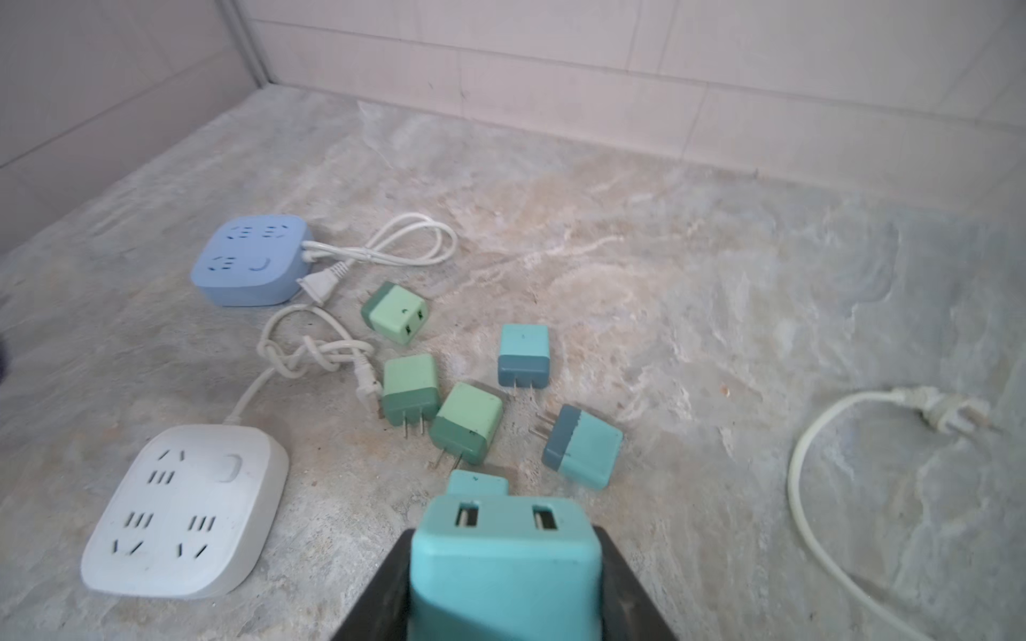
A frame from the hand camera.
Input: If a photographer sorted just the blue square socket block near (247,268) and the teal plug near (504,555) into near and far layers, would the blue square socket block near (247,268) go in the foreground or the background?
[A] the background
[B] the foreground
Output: A
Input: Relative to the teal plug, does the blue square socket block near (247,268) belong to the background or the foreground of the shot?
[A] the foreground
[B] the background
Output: B
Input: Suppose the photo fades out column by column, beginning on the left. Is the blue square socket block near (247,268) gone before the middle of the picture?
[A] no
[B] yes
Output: B
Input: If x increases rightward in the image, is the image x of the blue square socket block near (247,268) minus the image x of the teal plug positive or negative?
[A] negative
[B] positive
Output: A
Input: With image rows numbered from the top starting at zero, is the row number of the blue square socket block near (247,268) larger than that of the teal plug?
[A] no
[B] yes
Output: A
